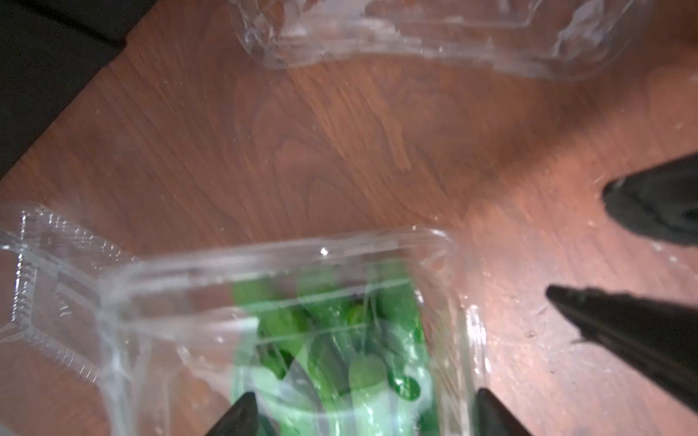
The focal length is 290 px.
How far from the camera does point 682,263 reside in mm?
114

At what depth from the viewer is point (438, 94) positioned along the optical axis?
5.33 inches

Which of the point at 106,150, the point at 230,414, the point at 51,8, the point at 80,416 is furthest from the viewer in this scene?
the point at 80,416

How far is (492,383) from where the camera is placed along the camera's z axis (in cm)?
14.2

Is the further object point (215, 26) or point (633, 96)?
point (215, 26)

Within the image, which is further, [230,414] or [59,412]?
[59,412]

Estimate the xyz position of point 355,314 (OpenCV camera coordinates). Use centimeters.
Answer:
(0.3, 4.2, 13.4)

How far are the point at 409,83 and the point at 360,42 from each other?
0.098ft

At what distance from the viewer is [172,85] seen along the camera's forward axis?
0.175 m

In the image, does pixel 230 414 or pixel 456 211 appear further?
pixel 456 211

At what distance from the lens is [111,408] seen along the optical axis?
22.1 cm

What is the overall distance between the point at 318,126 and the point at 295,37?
42 mm

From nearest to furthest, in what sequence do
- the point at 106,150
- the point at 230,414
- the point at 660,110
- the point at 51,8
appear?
the point at 230,414, the point at 660,110, the point at 51,8, the point at 106,150

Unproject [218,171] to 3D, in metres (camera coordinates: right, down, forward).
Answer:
(-0.073, -0.025, 0.173)

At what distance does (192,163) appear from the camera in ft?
0.581

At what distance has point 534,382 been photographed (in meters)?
0.137

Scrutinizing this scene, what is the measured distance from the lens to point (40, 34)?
0.462 ft

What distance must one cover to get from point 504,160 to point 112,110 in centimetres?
22.3

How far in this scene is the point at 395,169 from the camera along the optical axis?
0.475 feet

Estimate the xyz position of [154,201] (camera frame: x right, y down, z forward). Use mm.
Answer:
(-118, -9, 187)

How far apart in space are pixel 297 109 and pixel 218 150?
0.172ft

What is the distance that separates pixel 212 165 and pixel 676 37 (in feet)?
0.721

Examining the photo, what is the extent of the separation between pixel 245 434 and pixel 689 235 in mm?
124
